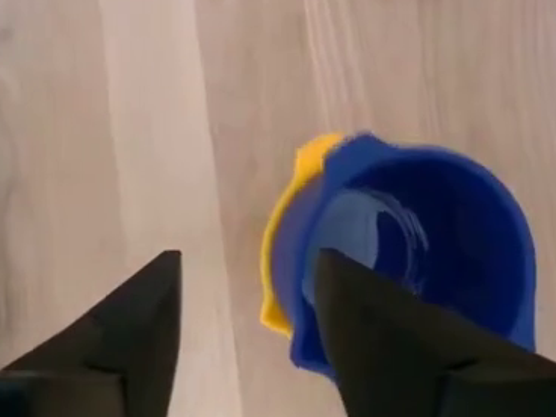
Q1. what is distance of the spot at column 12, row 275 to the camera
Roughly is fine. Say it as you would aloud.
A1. Nine inches.

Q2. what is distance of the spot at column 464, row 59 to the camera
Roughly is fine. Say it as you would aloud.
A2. Eight inches.

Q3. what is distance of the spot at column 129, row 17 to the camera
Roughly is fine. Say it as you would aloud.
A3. Nine inches.

